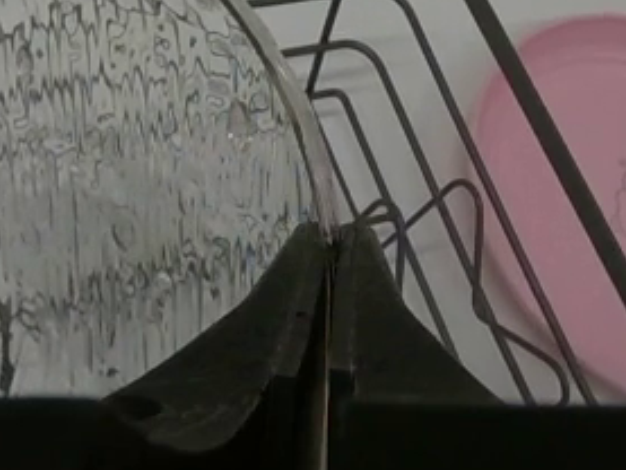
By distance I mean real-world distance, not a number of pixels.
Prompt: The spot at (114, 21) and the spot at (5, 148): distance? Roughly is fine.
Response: It comes to 4 cm.

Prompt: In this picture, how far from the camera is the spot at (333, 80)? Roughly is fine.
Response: I'd say 40 cm.

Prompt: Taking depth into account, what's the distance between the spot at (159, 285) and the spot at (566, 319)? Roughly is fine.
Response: It's about 23 cm.

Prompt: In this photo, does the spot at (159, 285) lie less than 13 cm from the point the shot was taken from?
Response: no

